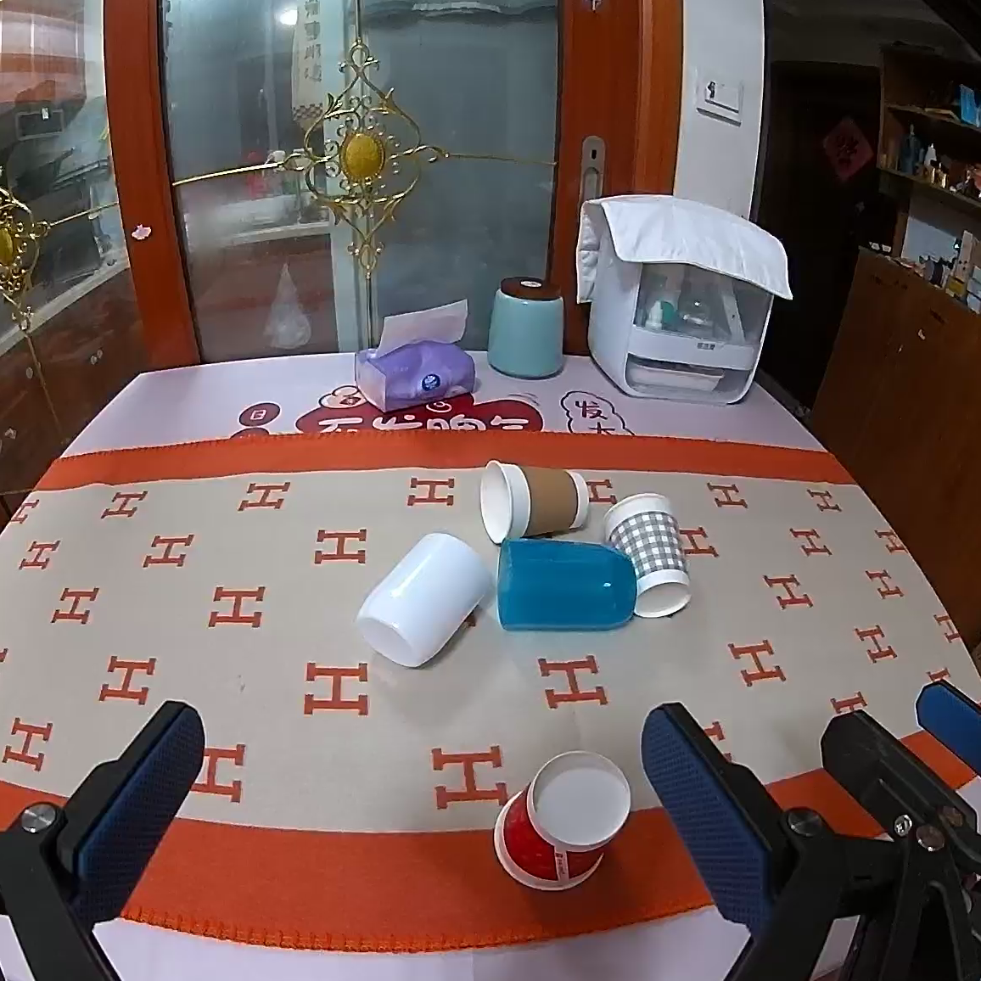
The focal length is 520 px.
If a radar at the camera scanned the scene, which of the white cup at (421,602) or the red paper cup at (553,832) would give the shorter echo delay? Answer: the red paper cup
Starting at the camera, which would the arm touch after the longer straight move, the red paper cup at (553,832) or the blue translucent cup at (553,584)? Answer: the blue translucent cup
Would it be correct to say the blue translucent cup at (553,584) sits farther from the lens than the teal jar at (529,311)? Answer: no
